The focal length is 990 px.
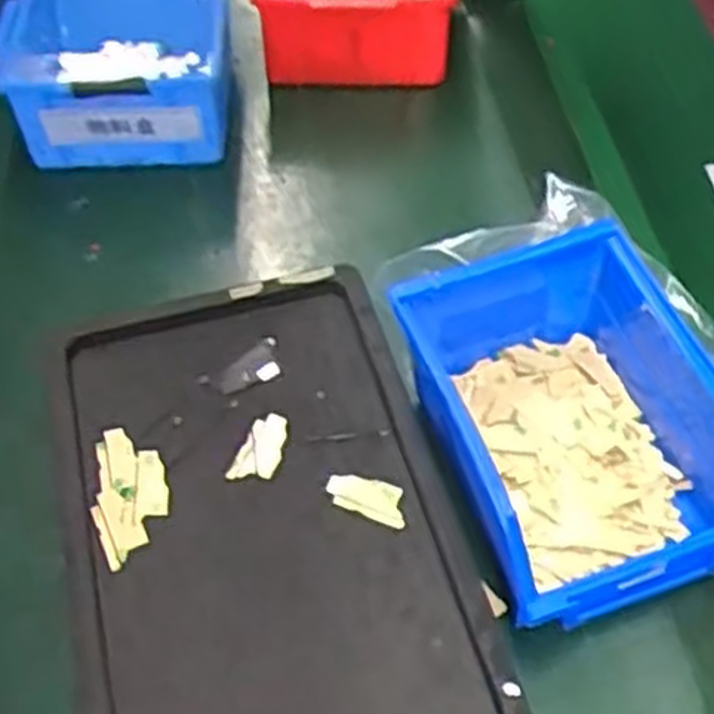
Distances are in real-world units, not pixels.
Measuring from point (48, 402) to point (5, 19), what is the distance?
254 mm

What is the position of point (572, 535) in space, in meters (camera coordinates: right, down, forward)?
(0.088, 0.073, 0.405)

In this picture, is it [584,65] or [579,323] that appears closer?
[579,323]

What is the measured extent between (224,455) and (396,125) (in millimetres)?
295

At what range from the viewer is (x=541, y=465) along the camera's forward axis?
16.64 inches

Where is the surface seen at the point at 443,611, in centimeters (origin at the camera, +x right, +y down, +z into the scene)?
(3.4, 10.1, 39.2)

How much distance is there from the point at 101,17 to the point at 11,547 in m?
0.369

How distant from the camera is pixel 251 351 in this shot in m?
0.481

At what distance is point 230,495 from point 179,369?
7.6 cm

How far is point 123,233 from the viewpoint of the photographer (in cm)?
56.2

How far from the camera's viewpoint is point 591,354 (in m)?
0.465

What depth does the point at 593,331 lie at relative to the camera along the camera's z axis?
1.558 ft

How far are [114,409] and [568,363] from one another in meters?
0.211

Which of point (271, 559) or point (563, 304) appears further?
point (563, 304)

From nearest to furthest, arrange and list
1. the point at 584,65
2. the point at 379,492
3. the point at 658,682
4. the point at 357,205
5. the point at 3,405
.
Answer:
1. the point at 658,682
2. the point at 379,492
3. the point at 3,405
4. the point at 357,205
5. the point at 584,65

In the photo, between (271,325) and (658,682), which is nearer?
(658,682)

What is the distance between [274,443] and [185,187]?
0.209m

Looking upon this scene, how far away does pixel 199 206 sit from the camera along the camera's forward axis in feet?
1.898

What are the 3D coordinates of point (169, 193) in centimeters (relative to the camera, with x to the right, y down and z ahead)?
(-11.2, -9.7, 58.5)

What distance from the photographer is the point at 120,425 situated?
448 mm

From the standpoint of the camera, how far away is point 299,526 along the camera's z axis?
1.370 ft

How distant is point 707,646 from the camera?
0.391 meters

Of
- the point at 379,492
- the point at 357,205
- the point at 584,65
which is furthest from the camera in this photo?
the point at 584,65
